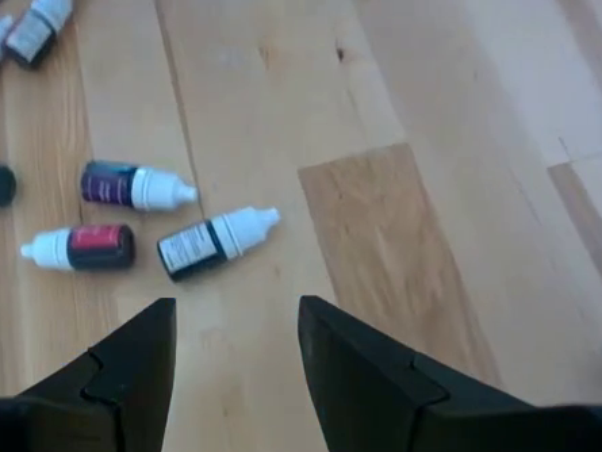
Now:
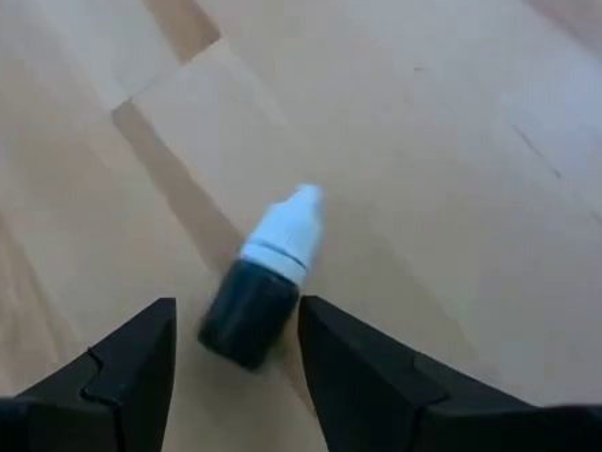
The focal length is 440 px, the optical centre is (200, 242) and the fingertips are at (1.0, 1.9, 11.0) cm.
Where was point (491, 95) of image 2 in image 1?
out of view
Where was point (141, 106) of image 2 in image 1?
[579, 172]
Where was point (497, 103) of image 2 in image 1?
out of view
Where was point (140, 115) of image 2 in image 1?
[576, 179]
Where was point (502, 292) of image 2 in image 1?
out of view
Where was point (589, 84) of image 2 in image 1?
out of view
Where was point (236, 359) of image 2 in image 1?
out of view
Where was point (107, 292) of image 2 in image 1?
[519, 307]
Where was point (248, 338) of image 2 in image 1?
out of view
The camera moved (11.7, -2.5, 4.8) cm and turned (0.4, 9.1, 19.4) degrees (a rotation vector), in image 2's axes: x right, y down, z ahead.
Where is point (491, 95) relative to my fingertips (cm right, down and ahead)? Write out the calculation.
Same point in image 1: out of view, so can't triangulate
Depth by eye ≈ 12.3 cm
Right of the camera ≈ 8.3 cm
Down from the camera ≈ -4.2 cm
From the fingertips = (right, down, depth) - fingertips = (8.3, -4.2, 12.3) - (1.0, 1.9, 11.0) = (7.3, -6.1, 1.3) cm
Would the fingertips close on that exact spot? no
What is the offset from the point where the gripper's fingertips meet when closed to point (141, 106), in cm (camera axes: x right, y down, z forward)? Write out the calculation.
Same point in image 1: (579, 172)
Lens distortion: small
Without the rotation = (579, 172) rotated by (-0.4, -9.1, -19.4) degrees = (434, 84)
Disparity in x = 434 - 141 = 293 px
Pixels from centre = 434 - 200 = 234 px
Depth = (focal length · move right - pixels from centre · move ahead) / disparity = (440 · 11.7 - 234 · 4.8) / 293 = (5148 - 1123.2) / 293 = 4024.8 / 293 = 13.7 cm
Right of the camera = (x - centre x) · depth / focal length = (141 - 200) · 13.7 / 440 = -1.8 cm
Down from the camera = (y - centre y) · depth / focal length = (106 - 242) · 13.7 / 440 = -4.2 cm
From the fingertips = (right, down, depth) - fingertips = (-1.8, -4.2, 13.7) - (1.0, 1.9, 11.0) = (-2.8, -6.1, 2.7) cm
Would the fingertips close on that exact spot? no
